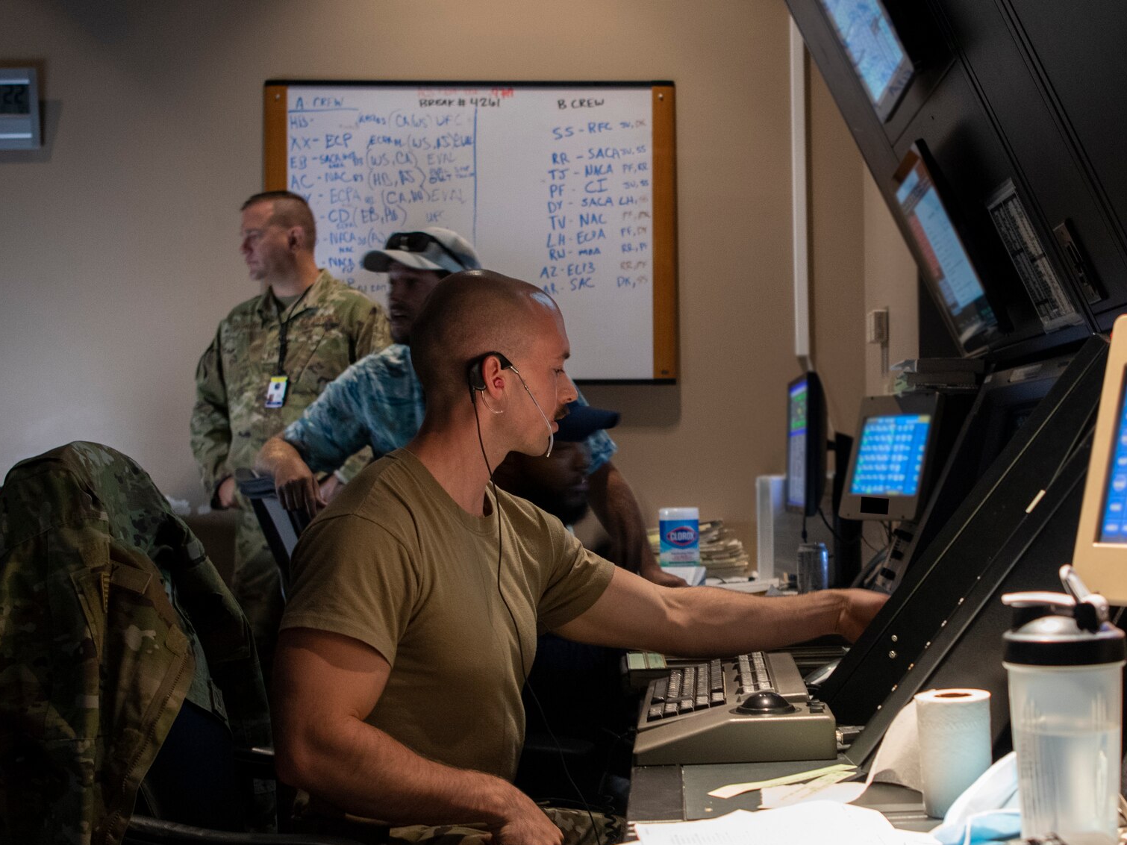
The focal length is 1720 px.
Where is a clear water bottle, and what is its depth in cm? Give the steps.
Location: (1066, 709)
Opposite edges: (1060, 569), (1072, 828)
Size in pixels = √((1072 - 1060)² + (828 - 569)²) = 259 px
True size ≈ 22.6 cm
Depth = focal length · true size / size in pixels = 1720 · 22.6 / 259 = 150.1 cm
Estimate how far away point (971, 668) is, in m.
1.899
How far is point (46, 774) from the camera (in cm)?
174.6
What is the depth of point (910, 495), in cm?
294.9
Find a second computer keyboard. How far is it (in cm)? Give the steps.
Location: (731, 713)
Opposite edges: (640, 715), (830, 712)
Size in pixels = √((830 - 640)² + (715 - 712)²) = 190 px
True size ≈ 22.7 cm
Depth = focal length · true size / size in pixels = 1720 · 22.7 / 190 = 205.5 cm
